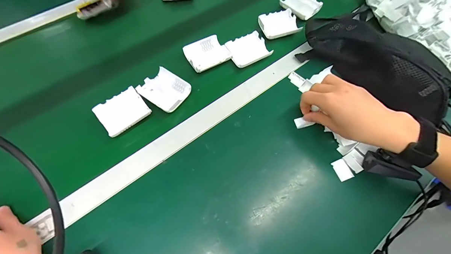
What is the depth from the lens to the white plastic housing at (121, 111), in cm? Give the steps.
Edges: (101, 124), (141, 97)
Physical size across the view ≈ 8.6 cm
Size in the image = √((141 - 101)² + (124 - 97)²) = 48 px
Focal length ≈ 220 px
Distance from the camera = focal length × physical size / size in the image = 220 × 8.6 / 48 = 39.4 cm
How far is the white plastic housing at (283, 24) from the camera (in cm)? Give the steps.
Edges: (260, 27), (296, 17)
Physical size across the view ≈ 8.5 cm
Size in the image = √((296 - 260)² + (27 - 17)²) = 37 px
Distance from the camera = focal length × physical size / size in the image = 220 × 8.5 / 37 = 50.5 cm
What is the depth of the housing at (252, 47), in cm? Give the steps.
Edges: (231, 57), (264, 42)
Physical size across the view ≈ 7.8 cm
Size in the image = √((264 - 231)² + (57 - 42)²) = 36 px
Distance from the camera = focal length × physical size / size in the image = 220 × 7.8 / 36 = 47.7 cm
